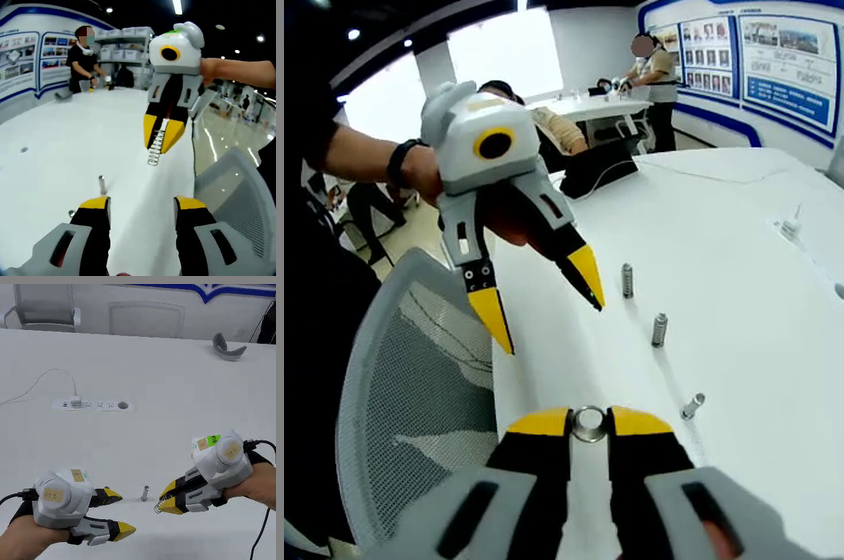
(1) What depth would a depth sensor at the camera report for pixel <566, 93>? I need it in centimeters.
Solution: Depth: 343.8 centimetres.
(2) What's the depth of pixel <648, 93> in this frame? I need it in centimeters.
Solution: Around 177.3 centimetres.
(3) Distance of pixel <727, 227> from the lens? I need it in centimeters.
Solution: Pixel <727, 227> sits about 42.1 centimetres away.
